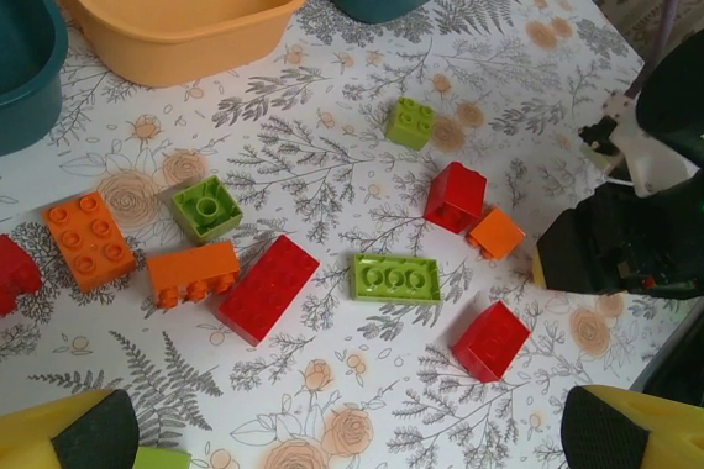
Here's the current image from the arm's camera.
If this photo were rotated 180 degrees, would the flat green brick near (395, 278) end up to the right or left of the small green cube near (206, 209)?
(1) left (2) right
(1) left
After a horizontal mirror of the image, is the small green cube near (206, 209) found to the right or left of the flat green brick near (395, 278)?
(1) left (2) right
(2) right
If someone slid the orange brick near (192, 273) farther out on the gripper's same side, would it move left or right as seen by the camera?
(1) right (2) left
(2) left
